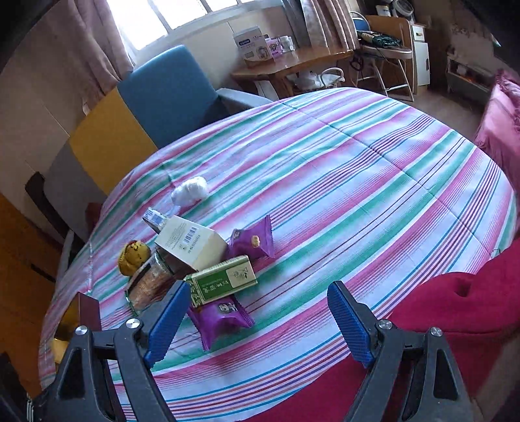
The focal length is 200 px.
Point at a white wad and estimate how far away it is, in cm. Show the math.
Position in the image: (190, 191)
Endpoints: (183, 181), (196, 204)
Apparent size = sqrt((196 - 183)**2 + (204 - 181)**2) = 26 px
True size ~ 4.6 cm
Distance from the camera = focal length * true size / apparent size = 200 * 4.6 / 26 = 35.4 cm
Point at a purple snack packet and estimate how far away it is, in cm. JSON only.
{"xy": [220, 320], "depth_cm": 17.9}
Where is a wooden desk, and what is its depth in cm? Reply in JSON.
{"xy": [292, 65], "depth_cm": 63.3}
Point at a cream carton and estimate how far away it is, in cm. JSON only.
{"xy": [191, 243], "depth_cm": 22.9}
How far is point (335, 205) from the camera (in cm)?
24.3
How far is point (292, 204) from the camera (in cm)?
27.0
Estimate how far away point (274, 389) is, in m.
0.15
